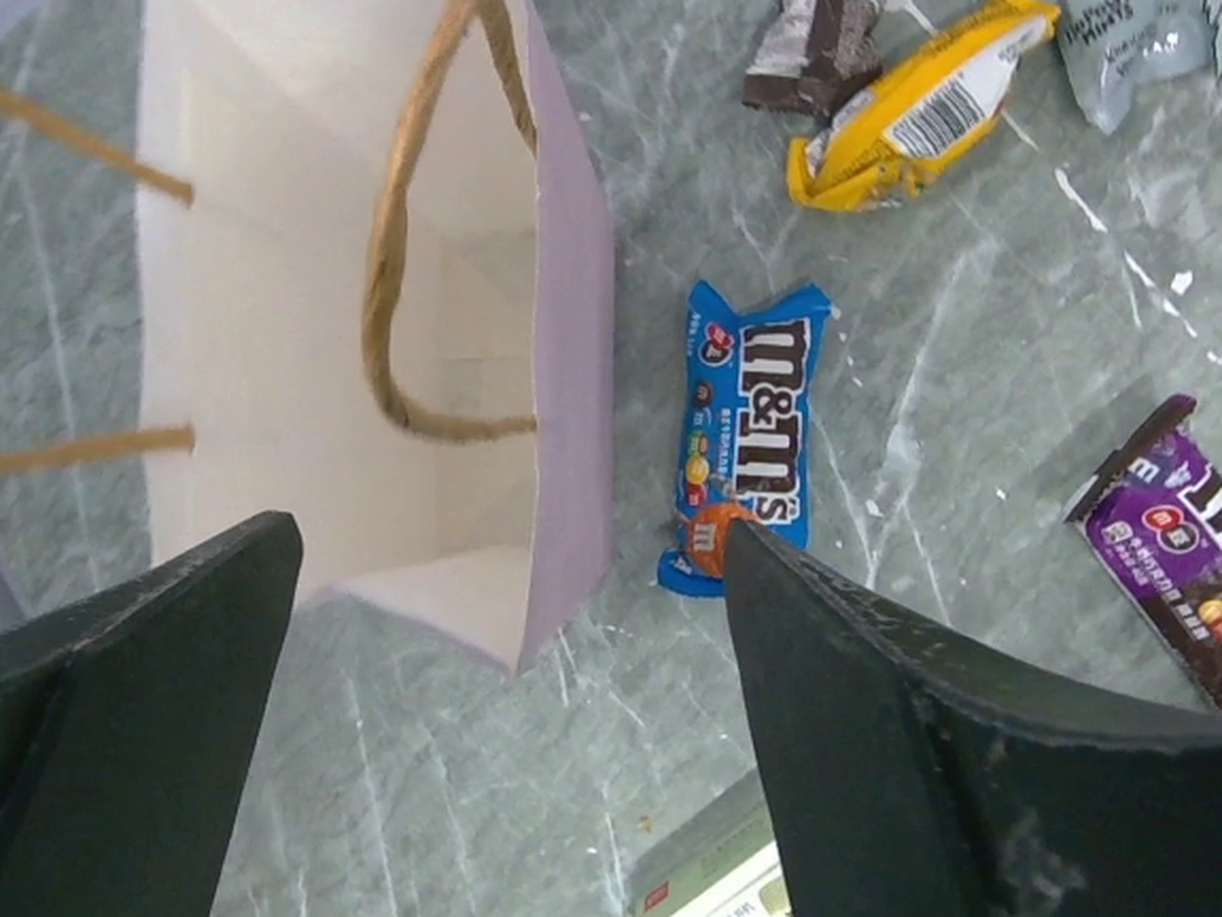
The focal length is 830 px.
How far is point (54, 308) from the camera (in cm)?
43.0
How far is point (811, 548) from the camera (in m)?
0.344
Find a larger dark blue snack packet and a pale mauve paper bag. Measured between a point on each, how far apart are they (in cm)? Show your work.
Larger dark blue snack packet: at (752, 361), depth ≈ 32.4 cm
Pale mauve paper bag: at (276, 64), depth ≈ 20.0 cm
Difference in the image plane ≈ 15.8 cm
Depth difference = 32.4 − 20.0 = 12.4 cm
Distance = √(difference in the image plane² + depth difference²) = √(15.8² + 12.4²) = 20.1 cm
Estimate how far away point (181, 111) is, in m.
0.191
